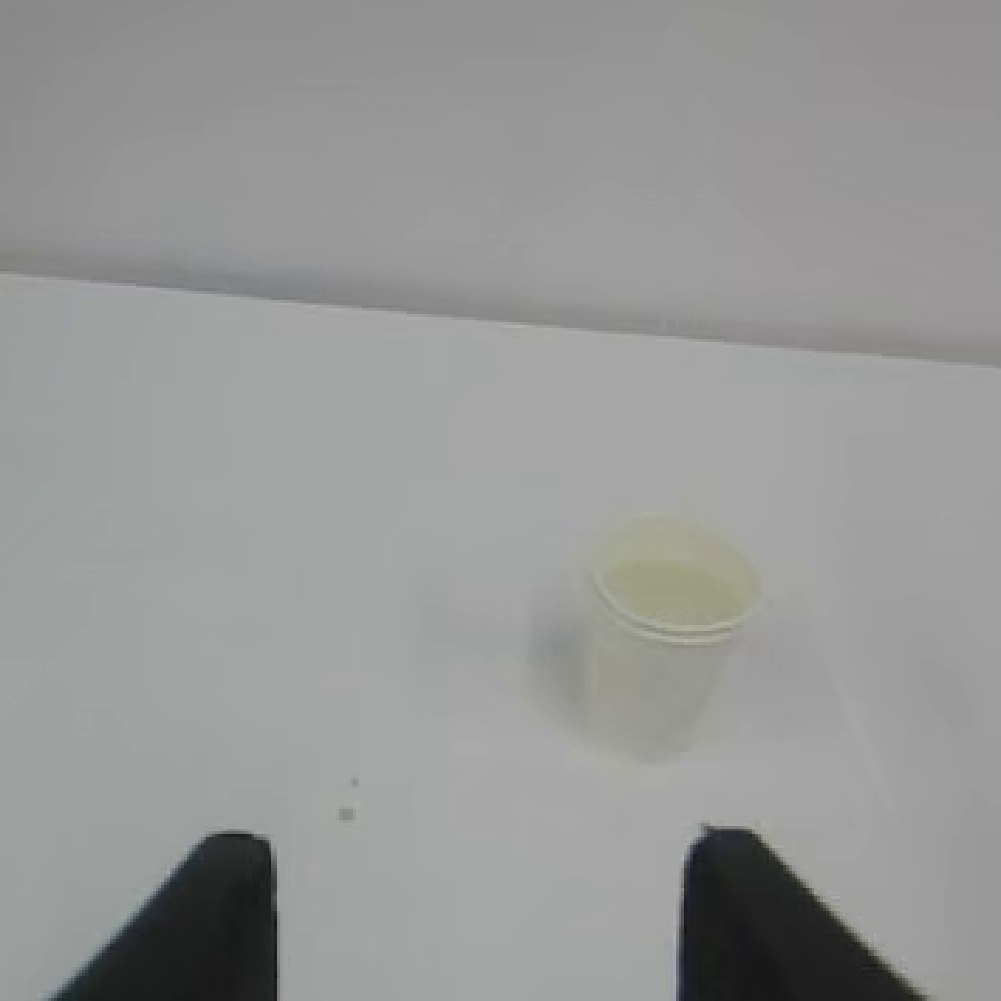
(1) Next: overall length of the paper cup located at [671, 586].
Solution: About 9.9 cm.
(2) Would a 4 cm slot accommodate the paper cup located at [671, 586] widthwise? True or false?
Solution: False.
